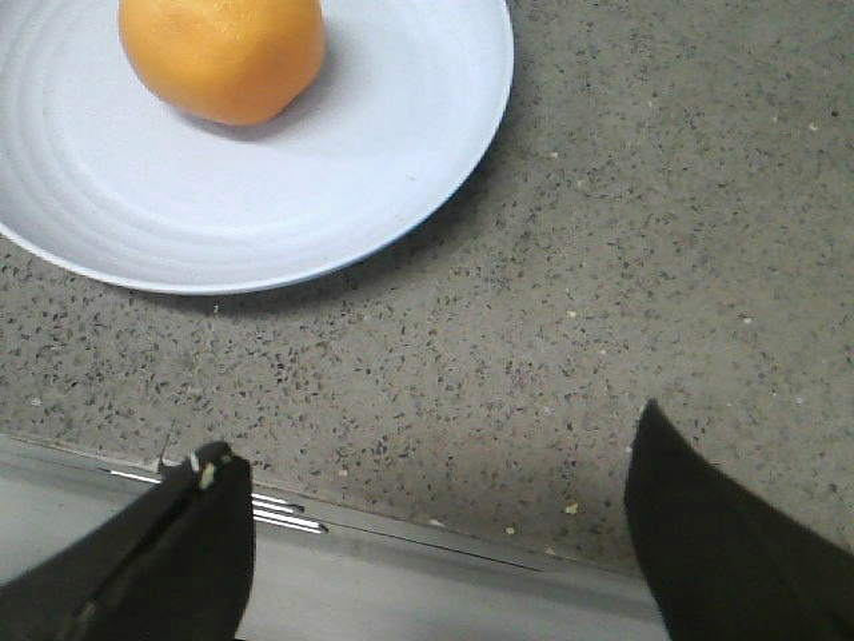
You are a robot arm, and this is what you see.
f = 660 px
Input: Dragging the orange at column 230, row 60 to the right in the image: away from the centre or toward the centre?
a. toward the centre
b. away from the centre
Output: a
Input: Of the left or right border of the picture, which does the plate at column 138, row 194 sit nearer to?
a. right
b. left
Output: b
